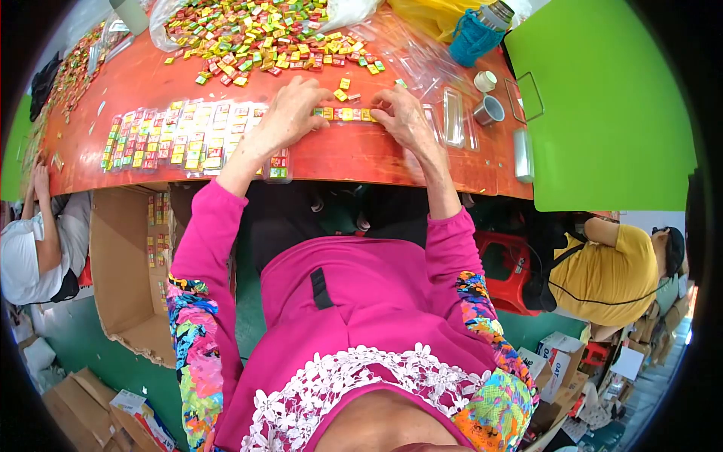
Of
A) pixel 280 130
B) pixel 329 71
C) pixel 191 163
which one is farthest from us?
pixel 329 71

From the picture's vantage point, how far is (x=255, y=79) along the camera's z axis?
0.349 meters

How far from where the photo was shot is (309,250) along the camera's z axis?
45.3 cm

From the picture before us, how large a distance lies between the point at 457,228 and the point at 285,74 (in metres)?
0.416

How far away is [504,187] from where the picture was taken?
0.441m

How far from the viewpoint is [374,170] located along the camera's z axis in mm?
384

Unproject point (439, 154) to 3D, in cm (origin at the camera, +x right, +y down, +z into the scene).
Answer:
(13.0, -10.8, 31.4)

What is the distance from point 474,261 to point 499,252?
3.094 ft

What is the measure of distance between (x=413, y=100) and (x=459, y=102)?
7.17 inches

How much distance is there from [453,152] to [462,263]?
223mm

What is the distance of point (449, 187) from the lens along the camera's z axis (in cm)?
32.9

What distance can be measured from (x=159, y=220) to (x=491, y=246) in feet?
5.140

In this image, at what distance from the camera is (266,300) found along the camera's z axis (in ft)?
1.502

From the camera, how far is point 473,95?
1.382 ft

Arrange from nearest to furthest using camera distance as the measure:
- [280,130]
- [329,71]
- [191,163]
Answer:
[280,130] → [191,163] → [329,71]

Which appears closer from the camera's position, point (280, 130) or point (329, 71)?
point (280, 130)

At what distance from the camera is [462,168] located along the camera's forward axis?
41.9 centimetres

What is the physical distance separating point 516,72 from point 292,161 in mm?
692

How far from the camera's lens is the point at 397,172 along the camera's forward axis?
39.1 cm

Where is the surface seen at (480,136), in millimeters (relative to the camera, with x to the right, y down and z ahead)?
(285, -202, 425)

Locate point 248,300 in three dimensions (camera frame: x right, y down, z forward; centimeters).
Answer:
(-46.9, 32.5, 93.4)

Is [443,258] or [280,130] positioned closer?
[280,130]
